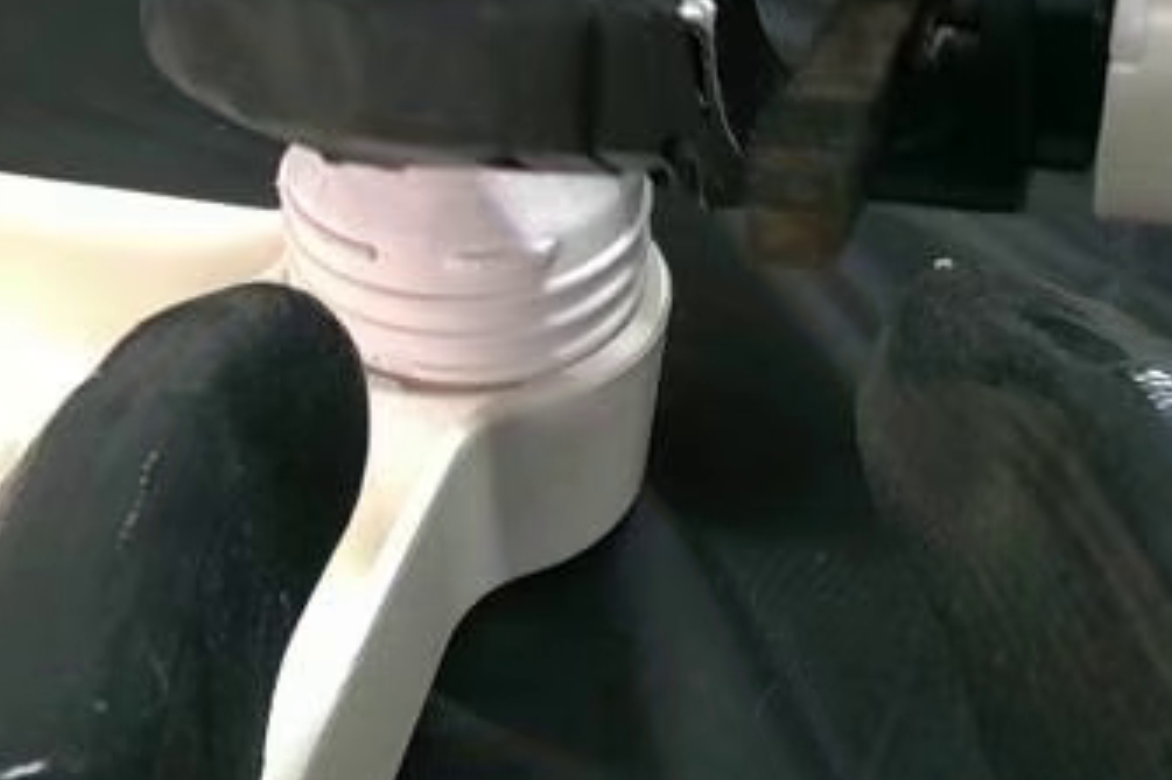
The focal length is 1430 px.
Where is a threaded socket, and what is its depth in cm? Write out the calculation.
Pixel: (467, 309)
Endpoints: (292, 265), (648, 292)
Size in pixels = √((648 - 292)² + (292 - 265)²) = 357 px
Real size ≈ 5.1 cm
Distance from the camera = focal length × real size / size in pixels = 1430 × 5.1 / 357 = 20.4 cm
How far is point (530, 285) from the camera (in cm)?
18.8
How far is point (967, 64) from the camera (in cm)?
14.2
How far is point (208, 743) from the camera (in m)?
0.066
